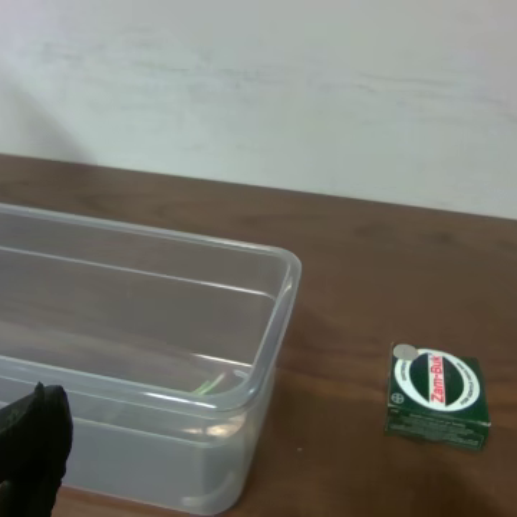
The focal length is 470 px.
Question: Does the green Zam-Buk box fit in 0.11 m of space side to side? Yes or no?
Answer: yes

